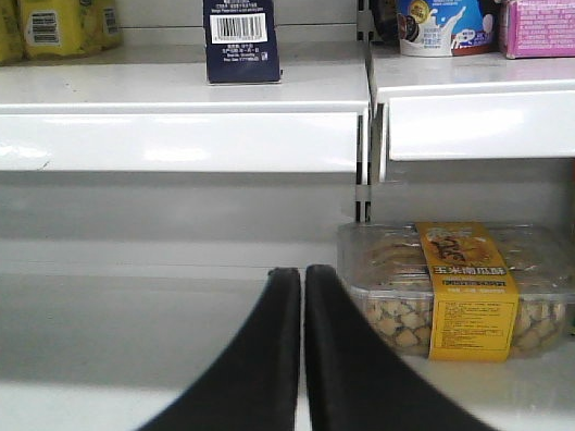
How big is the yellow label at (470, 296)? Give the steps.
True span ≈ 14.8 cm
Opposite edges: (463, 223), (477, 359)
Span in pixels = √((477 - 463)² + (359 - 223)²) = 137 px
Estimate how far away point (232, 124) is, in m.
0.259
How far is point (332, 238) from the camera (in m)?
0.652
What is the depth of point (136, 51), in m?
0.529
